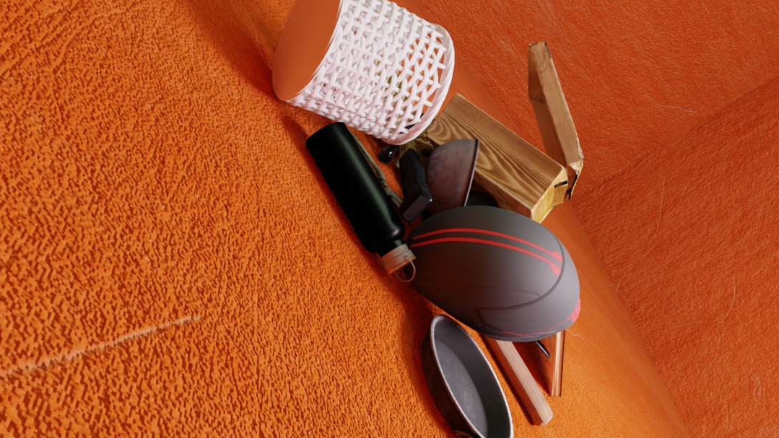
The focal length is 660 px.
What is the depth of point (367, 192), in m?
0.856
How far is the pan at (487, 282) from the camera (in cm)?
111.1
